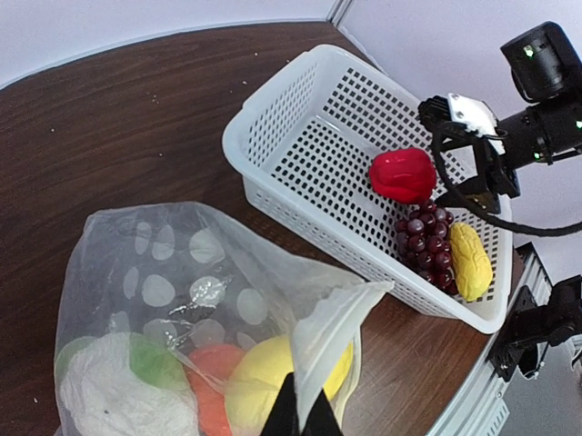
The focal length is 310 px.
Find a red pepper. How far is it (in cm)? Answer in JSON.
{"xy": [403, 174], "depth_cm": 37.1}
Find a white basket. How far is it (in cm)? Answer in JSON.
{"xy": [304, 140], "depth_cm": 40.3}
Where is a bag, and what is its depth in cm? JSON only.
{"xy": [188, 317], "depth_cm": 25.7}
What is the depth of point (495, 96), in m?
0.470
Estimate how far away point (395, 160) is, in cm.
37.5
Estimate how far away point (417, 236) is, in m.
0.342
